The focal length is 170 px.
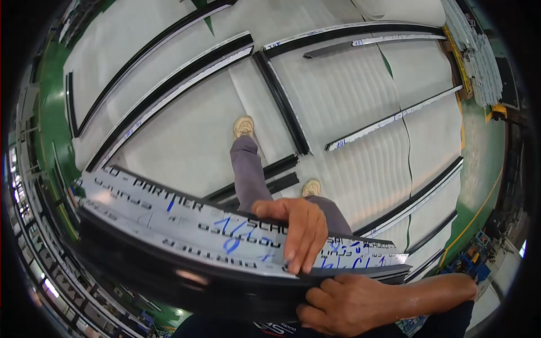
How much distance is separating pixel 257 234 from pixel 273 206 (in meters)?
0.052

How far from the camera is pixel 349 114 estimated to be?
0.999 metres

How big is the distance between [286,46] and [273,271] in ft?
3.608

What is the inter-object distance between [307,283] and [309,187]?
3.035 ft

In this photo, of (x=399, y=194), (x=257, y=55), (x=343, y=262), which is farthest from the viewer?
(x=399, y=194)

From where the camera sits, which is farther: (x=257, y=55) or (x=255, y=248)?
(x=257, y=55)

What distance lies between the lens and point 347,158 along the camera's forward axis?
1070mm

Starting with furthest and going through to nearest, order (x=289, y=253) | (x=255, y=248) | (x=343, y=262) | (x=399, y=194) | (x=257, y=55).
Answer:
1. (x=399, y=194)
2. (x=257, y=55)
3. (x=343, y=262)
4. (x=255, y=248)
5. (x=289, y=253)

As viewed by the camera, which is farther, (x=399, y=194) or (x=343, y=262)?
(x=399, y=194)

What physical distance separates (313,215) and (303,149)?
0.811 m

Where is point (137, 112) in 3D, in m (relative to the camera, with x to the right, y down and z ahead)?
(-0.956, -0.434, 0.931)

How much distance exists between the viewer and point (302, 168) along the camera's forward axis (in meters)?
1.094

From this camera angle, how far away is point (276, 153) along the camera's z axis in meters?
1.073

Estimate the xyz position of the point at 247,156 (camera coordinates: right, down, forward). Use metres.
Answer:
(-0.108, -0.079, 0.863)

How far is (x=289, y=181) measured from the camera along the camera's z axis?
3.627 ft

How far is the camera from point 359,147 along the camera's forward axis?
103.8cm

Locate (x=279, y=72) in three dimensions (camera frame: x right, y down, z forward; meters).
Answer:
(0.058, -0.601, 0.918)

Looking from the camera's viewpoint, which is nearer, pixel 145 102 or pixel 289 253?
pixel 289 253

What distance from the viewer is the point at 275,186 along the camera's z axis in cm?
111.7

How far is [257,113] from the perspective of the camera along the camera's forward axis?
0.990m

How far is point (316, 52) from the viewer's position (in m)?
0.850

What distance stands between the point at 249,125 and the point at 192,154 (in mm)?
435

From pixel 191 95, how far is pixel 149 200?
0.961 meters
